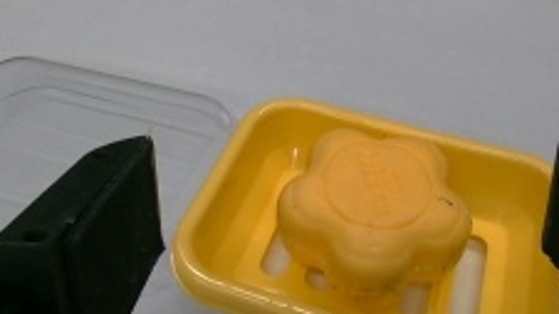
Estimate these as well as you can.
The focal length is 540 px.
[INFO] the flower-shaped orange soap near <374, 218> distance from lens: 16.9 cm
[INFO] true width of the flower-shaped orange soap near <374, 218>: 5.7 cm
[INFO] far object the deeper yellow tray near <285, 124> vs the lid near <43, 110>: the lid
